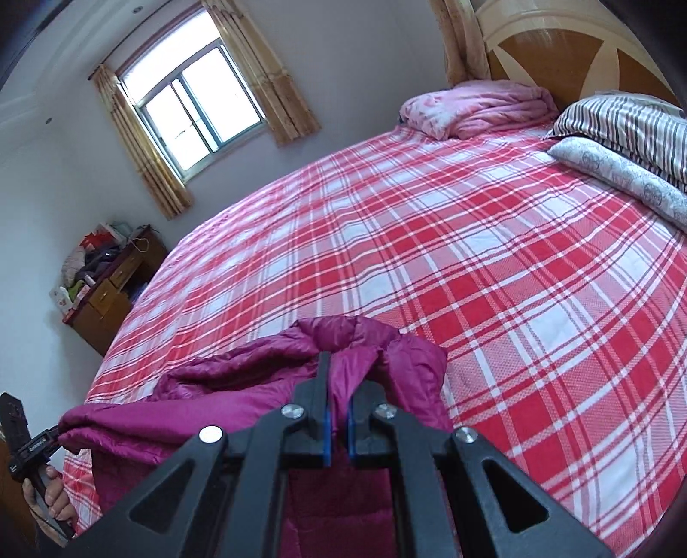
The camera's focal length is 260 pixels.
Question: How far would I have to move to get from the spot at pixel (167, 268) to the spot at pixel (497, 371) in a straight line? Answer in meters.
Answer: I get 1.291 meters.

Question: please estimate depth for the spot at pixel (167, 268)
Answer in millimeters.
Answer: Around 1063 millimeters.

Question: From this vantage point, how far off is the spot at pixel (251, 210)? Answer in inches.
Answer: It's 40.1 inches away.

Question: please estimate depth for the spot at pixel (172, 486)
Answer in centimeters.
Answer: About 4.7 centimeters from the camera.

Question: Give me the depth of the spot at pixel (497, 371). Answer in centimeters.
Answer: The camera is 19.7 centimeters from the spot at pixel (497, 371).

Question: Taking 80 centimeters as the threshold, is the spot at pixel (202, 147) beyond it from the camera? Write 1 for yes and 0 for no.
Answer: 1

